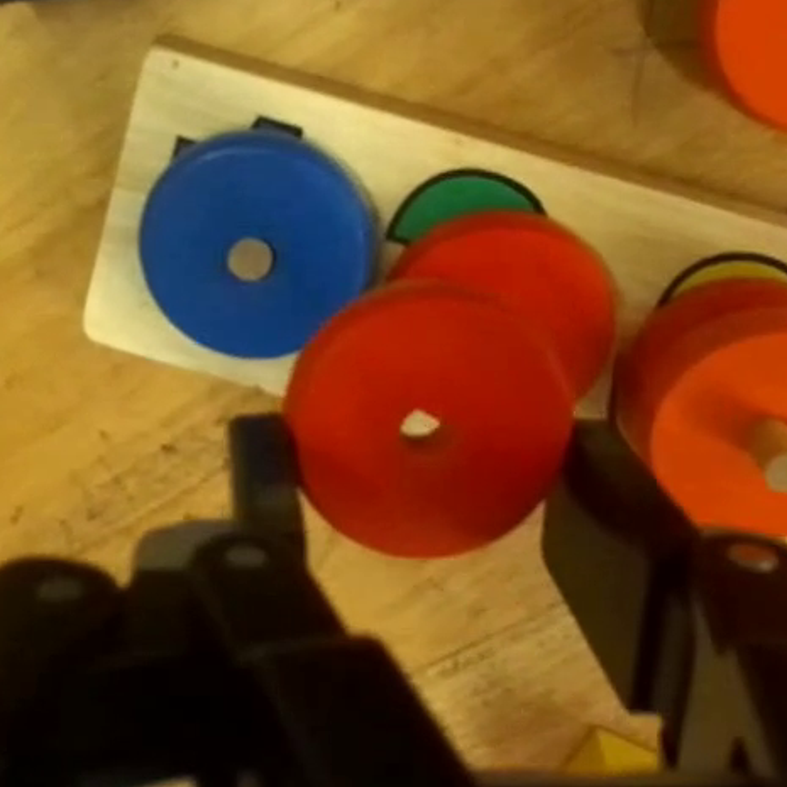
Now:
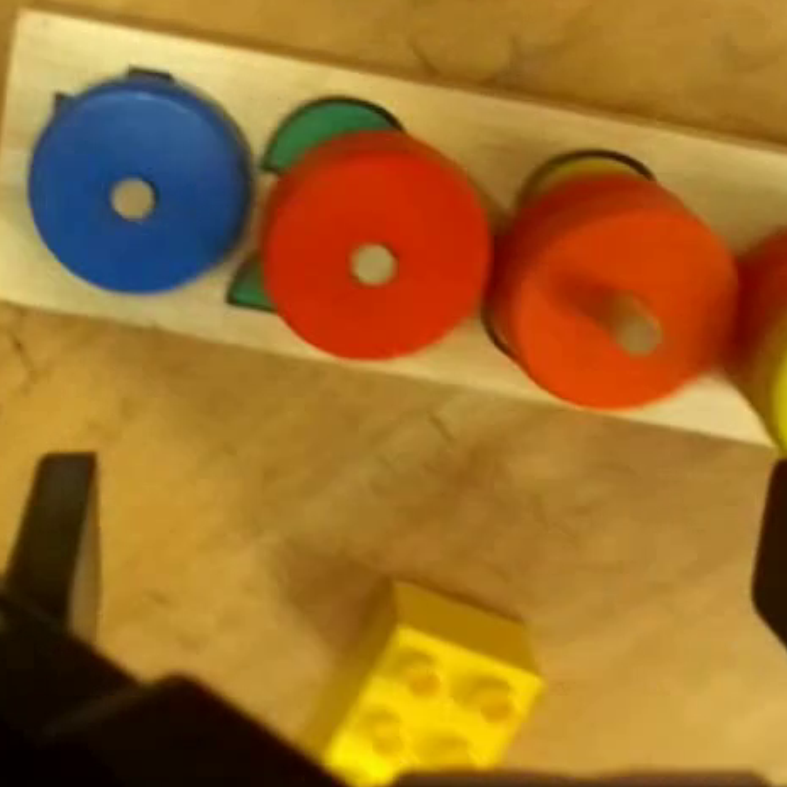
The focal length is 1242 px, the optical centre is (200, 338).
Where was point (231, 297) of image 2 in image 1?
moved
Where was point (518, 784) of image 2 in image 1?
on the gripper
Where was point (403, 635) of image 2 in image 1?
out of view
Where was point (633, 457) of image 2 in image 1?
out of view
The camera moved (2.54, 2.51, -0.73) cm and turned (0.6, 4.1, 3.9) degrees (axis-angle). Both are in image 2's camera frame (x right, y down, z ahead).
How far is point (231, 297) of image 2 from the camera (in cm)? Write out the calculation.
In image 1: it moved, so can't triangulate
Depth ≈ 22.7 cm
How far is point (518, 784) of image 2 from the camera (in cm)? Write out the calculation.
In image 1: it moves with the camera, so can't triangulate
Depth ≈ 9.8 cm
